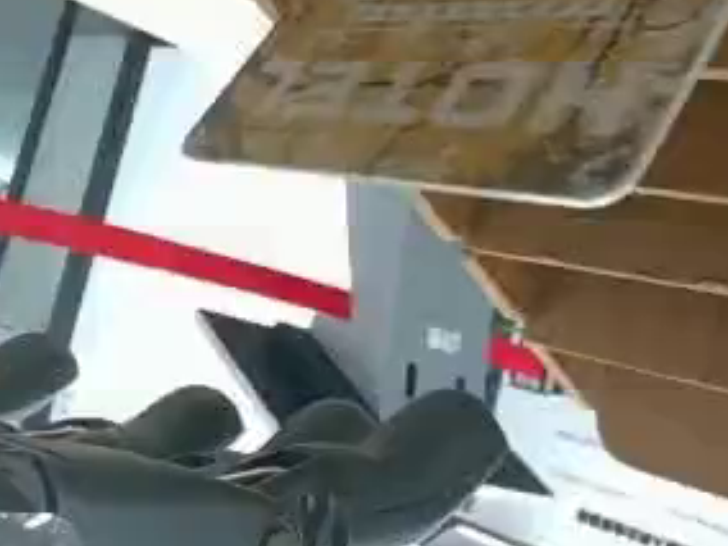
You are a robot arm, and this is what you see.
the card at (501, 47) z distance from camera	3.8 inches
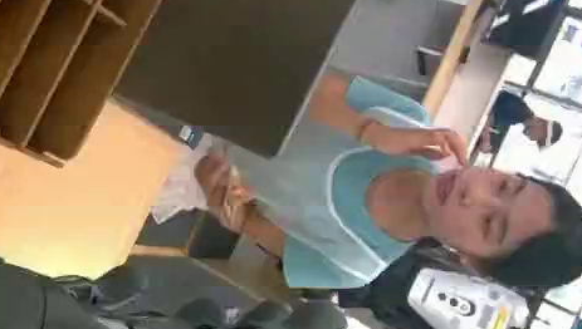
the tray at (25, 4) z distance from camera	11.7 inches
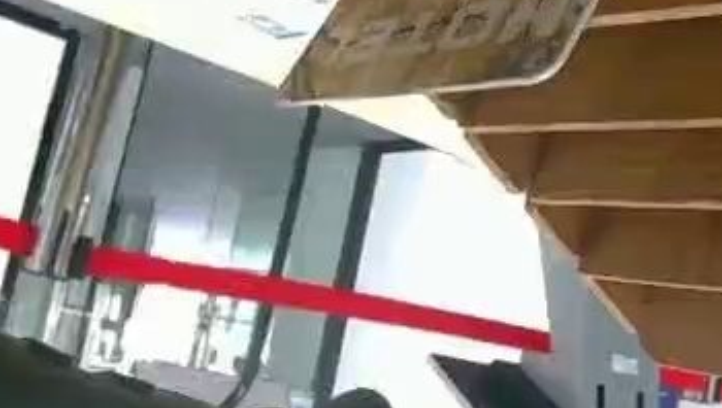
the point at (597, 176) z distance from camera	6.8 inches
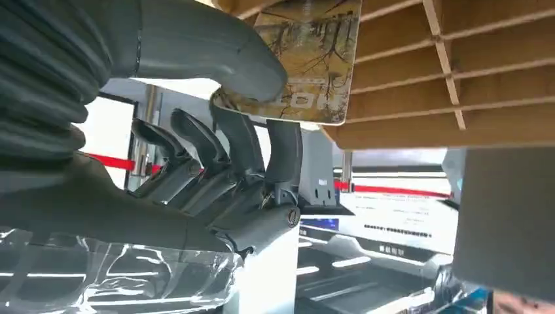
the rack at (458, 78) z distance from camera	5.7 inches
